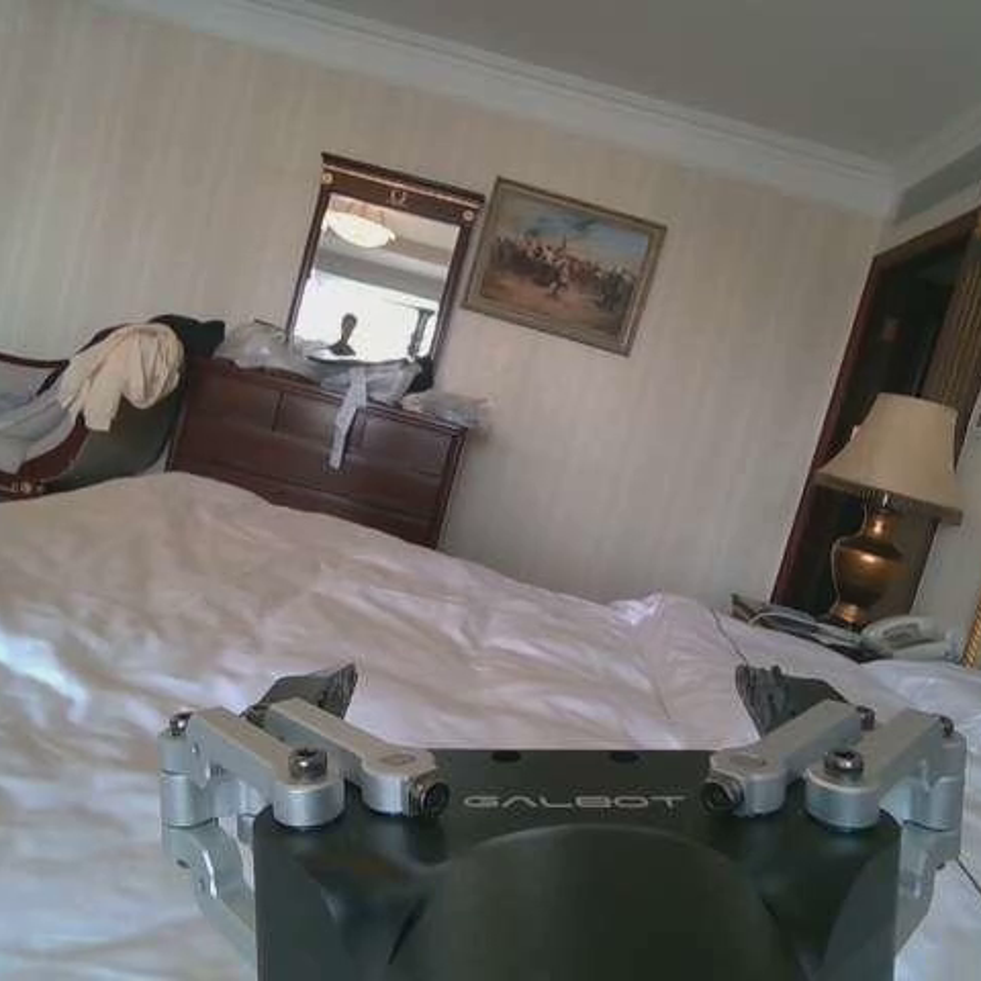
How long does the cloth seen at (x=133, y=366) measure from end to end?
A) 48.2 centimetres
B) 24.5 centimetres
A)
